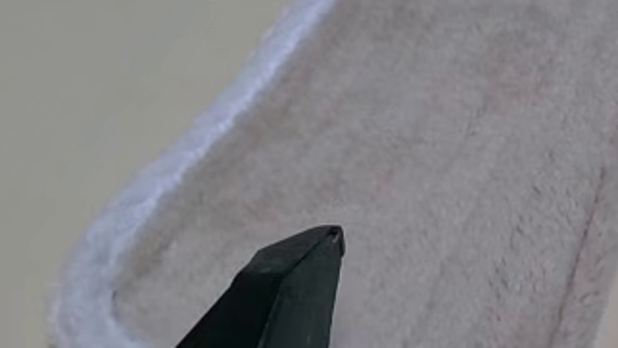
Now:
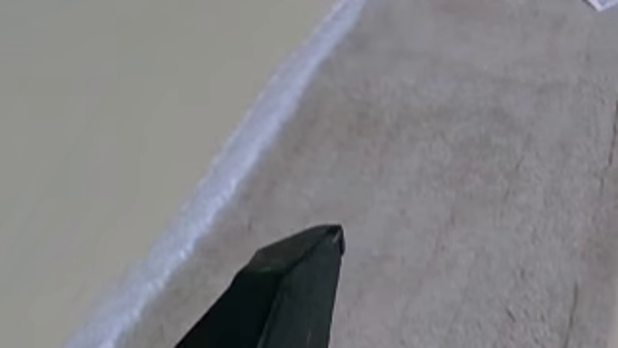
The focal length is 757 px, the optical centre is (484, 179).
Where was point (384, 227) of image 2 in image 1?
[417, 109]
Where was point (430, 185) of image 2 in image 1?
[464, 72]
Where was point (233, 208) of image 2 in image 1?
[271, 90]
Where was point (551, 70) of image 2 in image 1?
out of view
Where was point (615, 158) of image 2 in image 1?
out of view
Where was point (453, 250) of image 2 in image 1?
[484, 131]
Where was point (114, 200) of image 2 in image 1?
[159, 81]
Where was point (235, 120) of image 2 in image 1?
[276, 11]
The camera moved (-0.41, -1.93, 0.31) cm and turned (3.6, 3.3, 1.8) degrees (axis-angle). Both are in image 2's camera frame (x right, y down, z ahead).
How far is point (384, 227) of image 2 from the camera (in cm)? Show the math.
Match in image 1: (417, 109)
Lens distortion: small
Corrected for the turn = (417, 109) rotated by (-3.6, -3.3, -1.8) degrees = (372, 159)
Disparity in y = 159 − 227 = -68 px
Pixels from centre = 159 − 179 = -20 px
Depth = (focal length × move down − pixels from centre × move ahead) / disparity = (757 × (-1.93) − (-20) × 0.31) / (-68) = (-1461.01 − (-6.2)) / (-68) = -1454.81 / (-68) = 21.4 cm
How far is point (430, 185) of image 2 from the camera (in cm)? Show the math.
Match in image 1: (464, 72)
Lens distortion: small
Corrected for the turn = (464, 72) rotated by (-3.6, -3.3, -1.8) degrees = (418, 121)
Disparity in y = 121 − 185 = -64 px
Pixels from centre = 121 − 179 = -58 px
Depth = (focal length × move down − pixels from centre × move ahead) / disparity = (757 × (-1.93) − (-58) × 0.31) / (-64) = (-1461.01 − (-17.98)) / (-64) = -1443.03 / (-64) = 22.5 cm
